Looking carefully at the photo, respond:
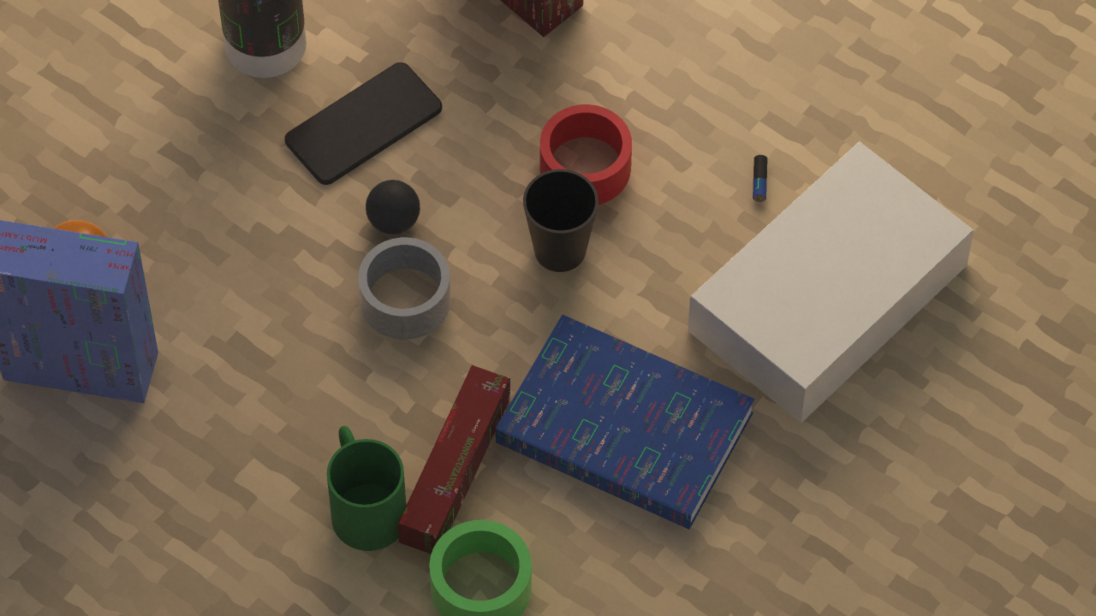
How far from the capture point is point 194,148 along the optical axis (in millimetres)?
3880

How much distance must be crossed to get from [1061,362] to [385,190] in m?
0.714

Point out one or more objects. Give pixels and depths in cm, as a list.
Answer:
- box (74, 312): 358.5 cm

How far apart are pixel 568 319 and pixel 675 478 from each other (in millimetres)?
210

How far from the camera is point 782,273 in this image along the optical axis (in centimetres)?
372.1

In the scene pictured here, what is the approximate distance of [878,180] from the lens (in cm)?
377.7

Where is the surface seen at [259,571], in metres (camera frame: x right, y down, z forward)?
(-0.284, 0.261, 3.630)

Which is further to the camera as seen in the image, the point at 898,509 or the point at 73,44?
the point at 73,44

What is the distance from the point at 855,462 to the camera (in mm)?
3693

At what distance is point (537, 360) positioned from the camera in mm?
3717

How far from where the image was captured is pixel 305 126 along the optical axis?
12.743ft

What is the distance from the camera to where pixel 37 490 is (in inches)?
144.69

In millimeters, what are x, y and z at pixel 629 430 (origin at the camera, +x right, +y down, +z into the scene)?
(82, 123, 3677)

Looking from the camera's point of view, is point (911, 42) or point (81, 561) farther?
point (911, 42)

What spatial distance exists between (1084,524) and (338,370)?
2.517 feet

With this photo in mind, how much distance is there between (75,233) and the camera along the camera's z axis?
3.570 metres

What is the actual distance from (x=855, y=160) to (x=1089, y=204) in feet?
0.852
